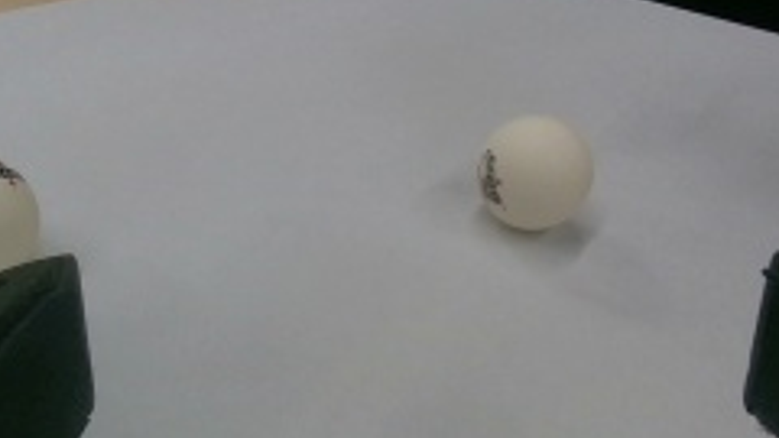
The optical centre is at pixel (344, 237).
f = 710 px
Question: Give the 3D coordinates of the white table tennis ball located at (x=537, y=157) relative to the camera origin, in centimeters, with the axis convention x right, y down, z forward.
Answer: [6.3, -2.6, 23.1]

